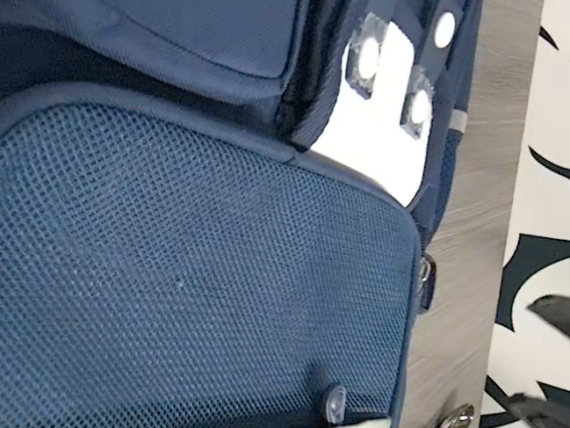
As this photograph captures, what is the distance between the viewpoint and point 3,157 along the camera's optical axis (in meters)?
0.12

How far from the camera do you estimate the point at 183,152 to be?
0.17 meters

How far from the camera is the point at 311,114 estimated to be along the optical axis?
216 millimetres

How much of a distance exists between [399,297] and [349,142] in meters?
0.09

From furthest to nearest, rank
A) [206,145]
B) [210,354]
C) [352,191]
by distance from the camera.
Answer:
[352,191] → [210,354] → [206,145]

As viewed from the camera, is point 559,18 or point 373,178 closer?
point 373,178

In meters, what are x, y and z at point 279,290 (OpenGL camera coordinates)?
(-0.003, -0.027, -0.226)

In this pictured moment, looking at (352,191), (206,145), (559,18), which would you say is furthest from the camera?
(559,18)

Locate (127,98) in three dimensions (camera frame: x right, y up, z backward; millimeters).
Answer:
(-40, 27, -146)

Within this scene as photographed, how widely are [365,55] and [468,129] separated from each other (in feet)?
1.22

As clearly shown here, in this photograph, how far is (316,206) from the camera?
0.756ft

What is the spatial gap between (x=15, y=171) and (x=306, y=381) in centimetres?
16.8

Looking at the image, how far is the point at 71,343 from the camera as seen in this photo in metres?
0.14

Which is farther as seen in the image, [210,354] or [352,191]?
[352,191]

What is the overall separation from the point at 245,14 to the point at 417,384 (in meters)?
0.46

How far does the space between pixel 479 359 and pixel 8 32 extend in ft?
2.26

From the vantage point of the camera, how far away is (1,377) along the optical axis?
12.8cm

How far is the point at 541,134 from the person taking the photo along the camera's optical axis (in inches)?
30.94

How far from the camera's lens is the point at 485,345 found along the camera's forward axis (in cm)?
74.6

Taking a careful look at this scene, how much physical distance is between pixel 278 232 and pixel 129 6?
0.315 feet

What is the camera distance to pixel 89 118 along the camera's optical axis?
0.449 ft

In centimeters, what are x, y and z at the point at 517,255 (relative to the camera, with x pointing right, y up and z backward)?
(26.7, -5.1, -80.7)

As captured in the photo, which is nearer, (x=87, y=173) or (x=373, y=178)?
(x=87, y=173)
